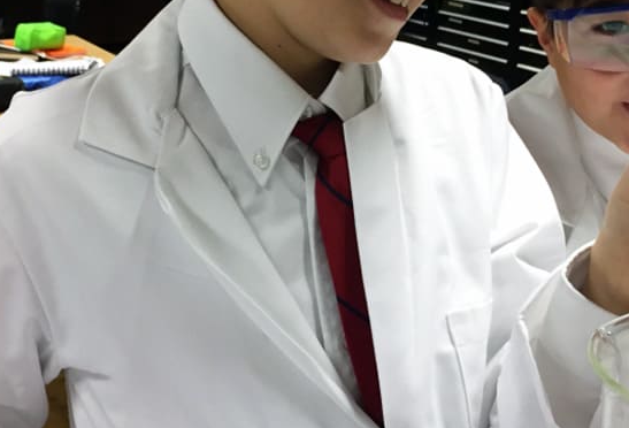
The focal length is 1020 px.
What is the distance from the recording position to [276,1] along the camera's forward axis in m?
0.90

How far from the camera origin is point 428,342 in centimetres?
97

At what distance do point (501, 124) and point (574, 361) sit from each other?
13.9 inches

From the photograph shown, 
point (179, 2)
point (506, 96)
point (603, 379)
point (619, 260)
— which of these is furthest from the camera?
point (506, 96)

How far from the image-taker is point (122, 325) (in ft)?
2.96

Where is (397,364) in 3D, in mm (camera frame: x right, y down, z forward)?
(76, 136, 938)

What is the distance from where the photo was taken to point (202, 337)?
0.91m

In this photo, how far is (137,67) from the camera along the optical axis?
0.96m

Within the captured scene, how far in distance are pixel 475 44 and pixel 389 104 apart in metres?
2.91

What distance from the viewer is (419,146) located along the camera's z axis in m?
1.05

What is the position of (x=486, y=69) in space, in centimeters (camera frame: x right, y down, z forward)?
(66, -55, 384)

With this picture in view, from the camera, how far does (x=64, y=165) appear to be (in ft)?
2.96

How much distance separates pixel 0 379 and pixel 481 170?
1.71 ft

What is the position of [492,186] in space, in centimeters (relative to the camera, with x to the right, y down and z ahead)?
(19, -3, 110)

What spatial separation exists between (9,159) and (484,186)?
48 centimetres

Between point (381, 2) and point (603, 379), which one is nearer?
point (603, 379)

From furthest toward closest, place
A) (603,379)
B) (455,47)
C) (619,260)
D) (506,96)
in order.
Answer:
1. (455,47)
2. (506,96)
3. (619,260)
4. (603,379)

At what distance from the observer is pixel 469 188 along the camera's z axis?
1073 mm

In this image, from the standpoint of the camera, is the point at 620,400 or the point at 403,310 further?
the point at 403,310

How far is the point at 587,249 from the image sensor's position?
0.87 meters

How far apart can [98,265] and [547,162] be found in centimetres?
68

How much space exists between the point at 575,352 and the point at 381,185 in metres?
0.24

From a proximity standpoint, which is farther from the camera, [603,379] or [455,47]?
[455,47]
